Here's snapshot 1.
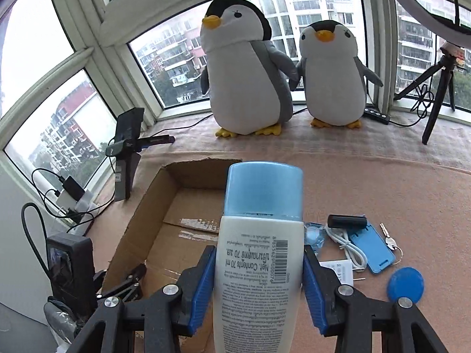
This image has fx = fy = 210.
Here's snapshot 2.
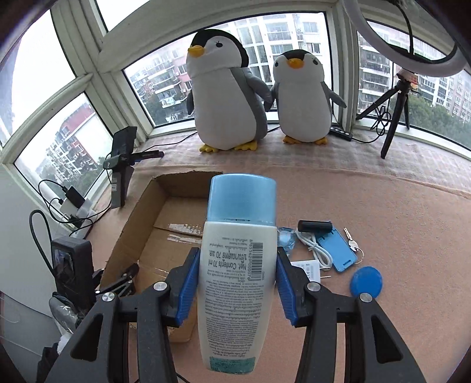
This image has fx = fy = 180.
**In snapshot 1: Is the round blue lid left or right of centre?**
right

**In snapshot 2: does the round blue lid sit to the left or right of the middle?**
right

